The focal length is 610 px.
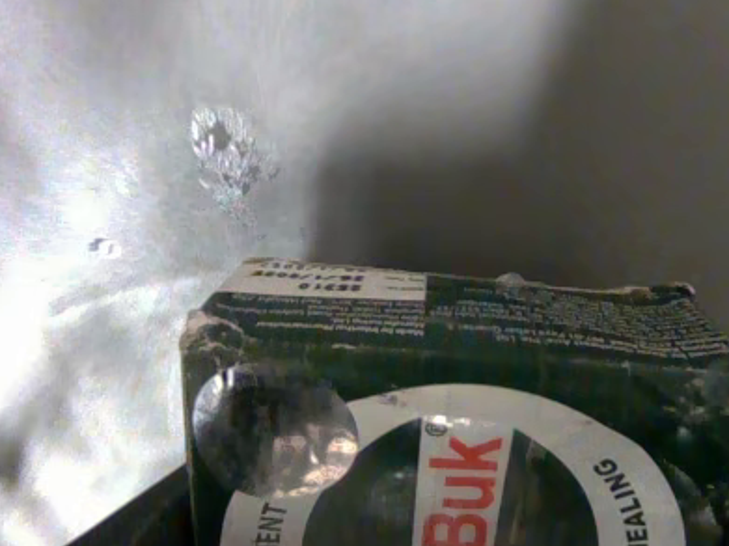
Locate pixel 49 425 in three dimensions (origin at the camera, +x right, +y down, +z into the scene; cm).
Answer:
(-5.5, 2.7, 11.5)

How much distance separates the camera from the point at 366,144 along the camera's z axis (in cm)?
9.4

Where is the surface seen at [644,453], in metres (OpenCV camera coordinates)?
(0.030, 0.019, 0.062)

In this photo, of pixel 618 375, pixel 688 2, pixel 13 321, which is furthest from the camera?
pixel 13 321

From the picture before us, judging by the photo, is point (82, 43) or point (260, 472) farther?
point (82, 43)

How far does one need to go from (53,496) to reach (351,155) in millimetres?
86

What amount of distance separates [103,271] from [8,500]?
0.05 metres

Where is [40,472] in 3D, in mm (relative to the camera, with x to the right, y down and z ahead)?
(-59, 36, 119)

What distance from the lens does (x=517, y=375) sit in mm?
61

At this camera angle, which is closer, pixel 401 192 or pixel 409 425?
pixel 409 425

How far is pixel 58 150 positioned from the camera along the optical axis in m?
0.10

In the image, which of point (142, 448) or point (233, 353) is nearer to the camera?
point (233, 353)

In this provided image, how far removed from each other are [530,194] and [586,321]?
0.105 ft

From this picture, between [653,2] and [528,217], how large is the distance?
0.04 metres

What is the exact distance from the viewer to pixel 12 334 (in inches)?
4.26

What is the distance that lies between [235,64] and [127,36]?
0.60 inches

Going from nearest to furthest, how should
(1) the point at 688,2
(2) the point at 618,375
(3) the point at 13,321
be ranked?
(2) the point at 618,375, (1) the point at 688,2, (3) the point at 13,321

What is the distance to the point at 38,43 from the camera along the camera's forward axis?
9.1 centimetres

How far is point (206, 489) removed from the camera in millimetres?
70

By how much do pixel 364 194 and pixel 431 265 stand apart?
16 mm

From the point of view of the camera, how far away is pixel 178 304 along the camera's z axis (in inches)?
4.14

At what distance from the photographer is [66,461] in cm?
11.8

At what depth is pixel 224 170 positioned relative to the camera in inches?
3.79
